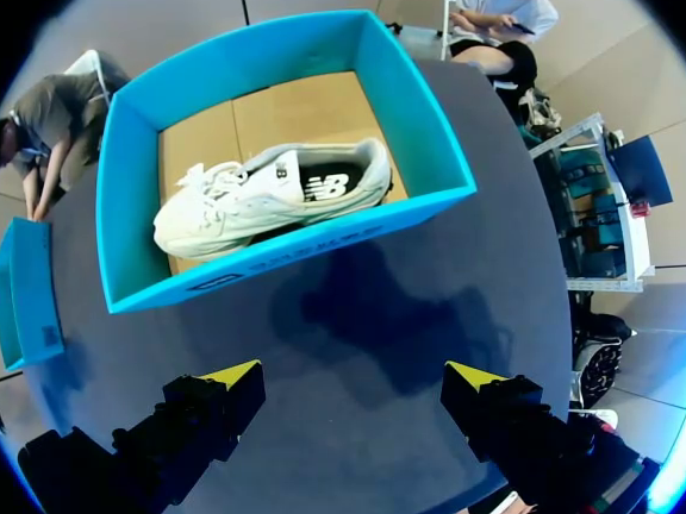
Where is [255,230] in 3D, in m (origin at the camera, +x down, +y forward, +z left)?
(-0.027, 0.238, 0.087)

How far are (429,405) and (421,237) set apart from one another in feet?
0.838

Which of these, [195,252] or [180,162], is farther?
[180,162]

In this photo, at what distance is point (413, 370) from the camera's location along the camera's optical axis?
32.1cm

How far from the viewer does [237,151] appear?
321 mm

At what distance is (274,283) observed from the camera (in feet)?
1.033

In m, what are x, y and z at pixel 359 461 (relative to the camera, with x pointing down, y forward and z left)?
(0.321, 0.299, -0.022)

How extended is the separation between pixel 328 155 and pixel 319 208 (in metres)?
0.067

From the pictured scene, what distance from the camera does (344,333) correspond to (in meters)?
0.318

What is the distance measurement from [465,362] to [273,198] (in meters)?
0.349

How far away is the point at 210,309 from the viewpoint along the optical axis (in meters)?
0.303

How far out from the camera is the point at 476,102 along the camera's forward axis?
382mm

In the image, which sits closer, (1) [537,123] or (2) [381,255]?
(2) [381,255]

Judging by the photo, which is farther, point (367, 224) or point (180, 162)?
point (180, 162)

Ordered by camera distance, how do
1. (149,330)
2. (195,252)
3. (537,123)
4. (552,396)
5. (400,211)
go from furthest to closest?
(537,123) > (552,396) > (149,330) > (195,252) > (400,211)

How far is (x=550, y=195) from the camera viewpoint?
0.974 meters

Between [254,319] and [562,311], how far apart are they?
1.876ft

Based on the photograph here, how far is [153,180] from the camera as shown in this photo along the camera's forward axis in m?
0.290

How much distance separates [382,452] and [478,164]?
50.3 centimetres

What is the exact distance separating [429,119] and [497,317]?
31.1 centimetres

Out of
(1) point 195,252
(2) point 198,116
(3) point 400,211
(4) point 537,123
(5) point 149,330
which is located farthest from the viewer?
(4) point 537,123

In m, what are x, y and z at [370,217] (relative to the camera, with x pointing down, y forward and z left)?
(-0.031, 0.189, -0.021)

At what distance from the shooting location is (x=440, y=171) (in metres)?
0.241
